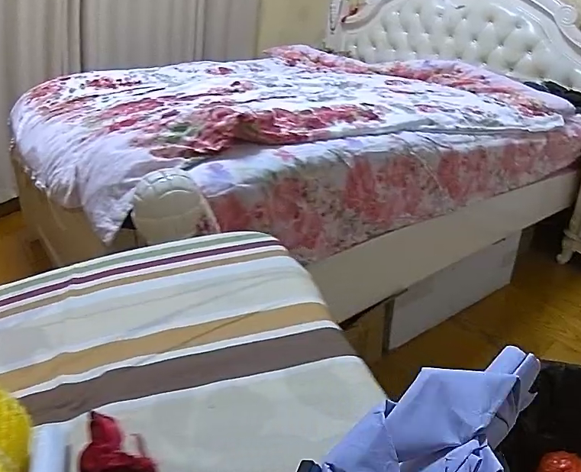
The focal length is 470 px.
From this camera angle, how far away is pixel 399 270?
102.8cm

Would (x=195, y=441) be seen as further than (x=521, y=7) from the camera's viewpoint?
No

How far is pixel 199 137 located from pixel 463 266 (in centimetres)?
88.4

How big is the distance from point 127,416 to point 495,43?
2353 mm

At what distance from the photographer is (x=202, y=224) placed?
1.985ft

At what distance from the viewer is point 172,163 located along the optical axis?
0.67 metres

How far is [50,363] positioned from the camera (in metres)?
0.27

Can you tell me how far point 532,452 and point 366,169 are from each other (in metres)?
0.58

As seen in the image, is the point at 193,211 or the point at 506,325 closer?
the point at 193,211

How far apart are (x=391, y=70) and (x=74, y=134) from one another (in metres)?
1.42

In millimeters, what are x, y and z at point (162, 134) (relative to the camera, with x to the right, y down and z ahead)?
(-203, -165, 705)

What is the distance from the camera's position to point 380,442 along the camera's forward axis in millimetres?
105

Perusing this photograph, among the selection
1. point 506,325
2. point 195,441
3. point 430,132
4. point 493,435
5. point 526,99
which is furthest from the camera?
point 526,99

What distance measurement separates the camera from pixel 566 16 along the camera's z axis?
1.74 meters

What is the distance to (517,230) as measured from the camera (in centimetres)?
139.1

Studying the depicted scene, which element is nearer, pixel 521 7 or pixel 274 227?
pixel 274 227

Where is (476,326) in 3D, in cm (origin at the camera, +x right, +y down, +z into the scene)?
(56.0, 26.4, 131.3)

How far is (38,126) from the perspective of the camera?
4.001 feet

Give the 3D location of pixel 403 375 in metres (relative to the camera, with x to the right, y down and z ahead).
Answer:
(0.286, 0.353, 1.128)

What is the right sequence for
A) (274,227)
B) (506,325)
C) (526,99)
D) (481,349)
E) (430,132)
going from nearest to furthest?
(274,227) < (430,132) < (481,349) < (506,325) < (526,99)

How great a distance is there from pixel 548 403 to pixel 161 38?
3.00 meters

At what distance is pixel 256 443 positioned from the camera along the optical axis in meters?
0.21

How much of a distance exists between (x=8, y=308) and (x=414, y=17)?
8.394 feet
